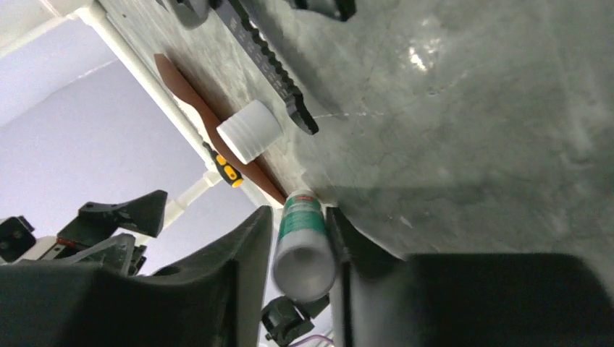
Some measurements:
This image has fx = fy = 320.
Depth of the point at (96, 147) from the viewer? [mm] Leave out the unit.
836
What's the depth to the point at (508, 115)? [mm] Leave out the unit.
41
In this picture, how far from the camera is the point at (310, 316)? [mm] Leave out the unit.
661
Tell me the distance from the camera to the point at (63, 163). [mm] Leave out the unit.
812
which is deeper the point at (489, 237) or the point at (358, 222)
point at (358, 222)
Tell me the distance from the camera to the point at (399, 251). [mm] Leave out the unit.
119
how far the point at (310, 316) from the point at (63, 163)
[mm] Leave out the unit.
742
